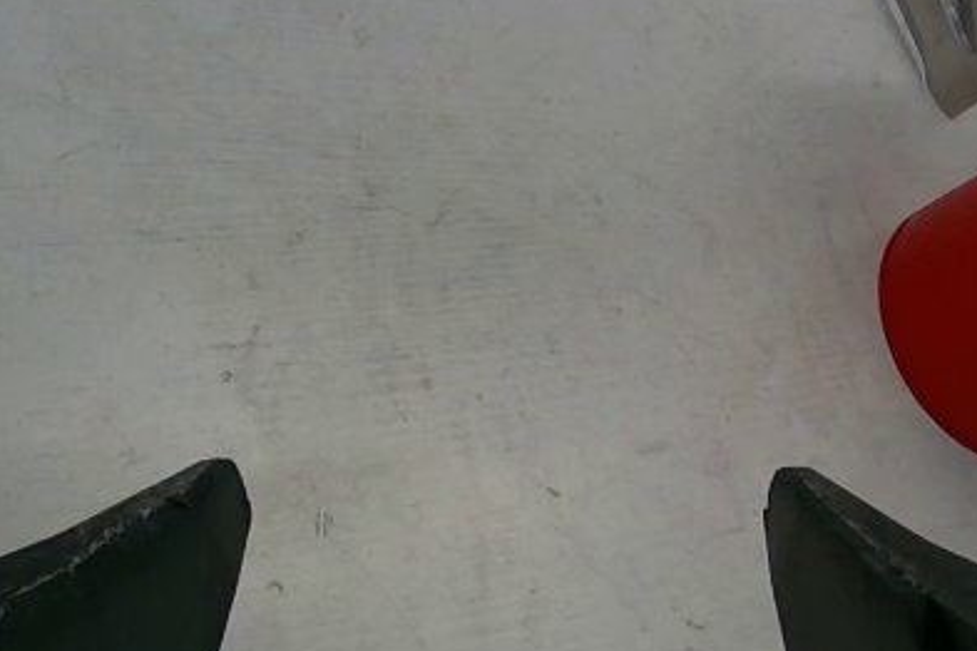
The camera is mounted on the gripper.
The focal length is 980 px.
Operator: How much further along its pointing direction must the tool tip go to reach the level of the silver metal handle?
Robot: 0.277 meters
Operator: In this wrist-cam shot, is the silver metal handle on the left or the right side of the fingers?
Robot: Right
